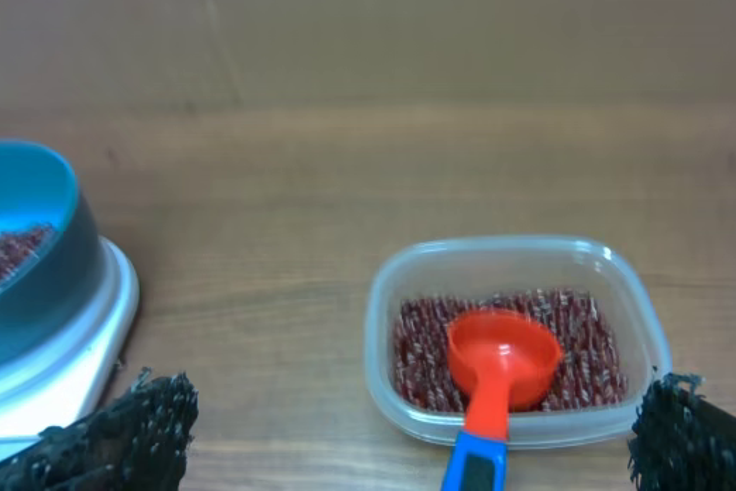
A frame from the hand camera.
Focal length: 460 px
Lining up the fingers on the blue handle means moving them 0.9 inches right and 3.7 inches down.
Of the scale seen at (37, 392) and the blue bowl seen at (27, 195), the one the claw is nearest to is the scale.
The gripper's remaining advance to be level with the scoop seen at (504, 347) is 6.5 inches.
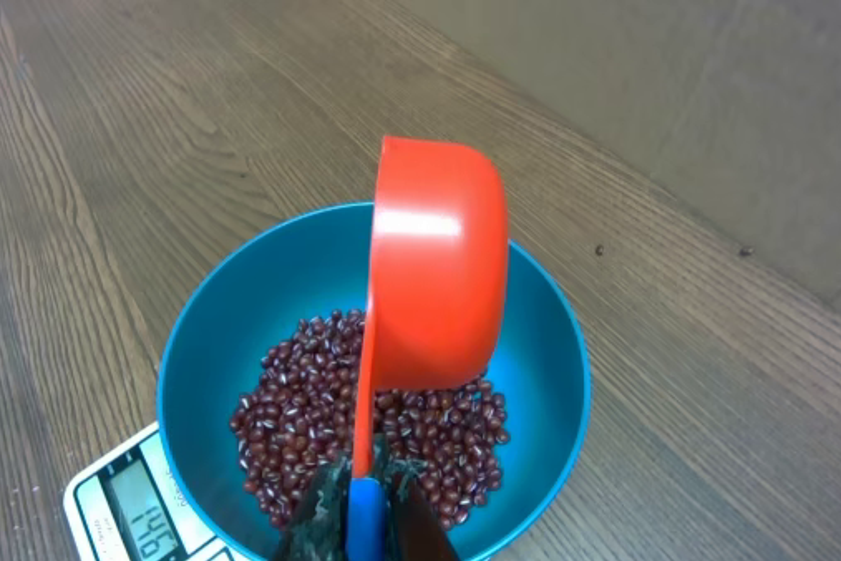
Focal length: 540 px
Lining up the fingers on the white scale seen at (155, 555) means moving them 4.2 inches left and 5.7 inches down.
Of the scoop and the blue bowl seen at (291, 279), the one the claw is nearest to is the scoop.
The gripper's remaining advance to be level with the white scale is 4.2 inches.
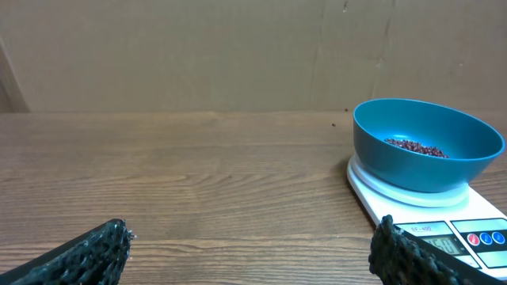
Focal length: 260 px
Lining up the fingers on the display means moving them 7.9 inches right and 5.6 inches down.
Of the scale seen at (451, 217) and the blue bowl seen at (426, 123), the one the claw is nearest to is the scale.
The gripper's remaining advance to be level with the display is 5.0 inches.
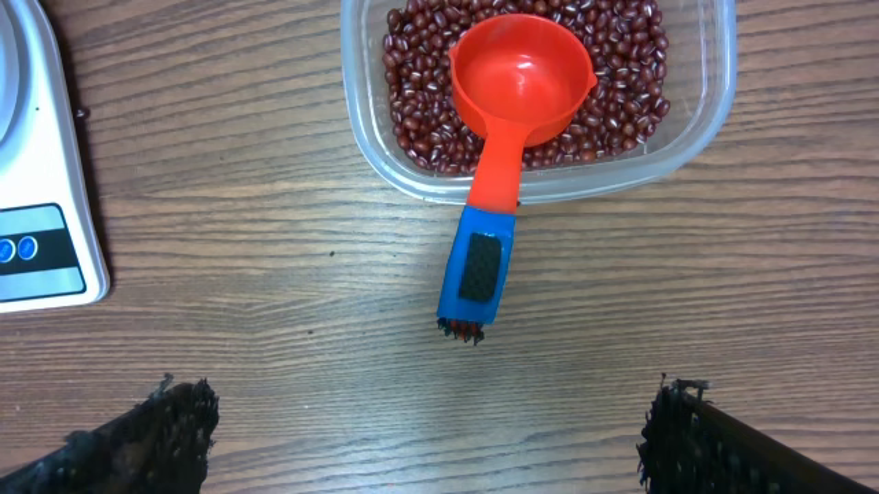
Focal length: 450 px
Lining up the fingers on the orange scoop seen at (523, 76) means moving them 1.7 inches right and 2.2 inches up.
Of the blue handle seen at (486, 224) and the scale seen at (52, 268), the one the claw is nearest to is the blue handle.
The gripper's remaining advance to be level with the orange scoop is 6.7 inches.
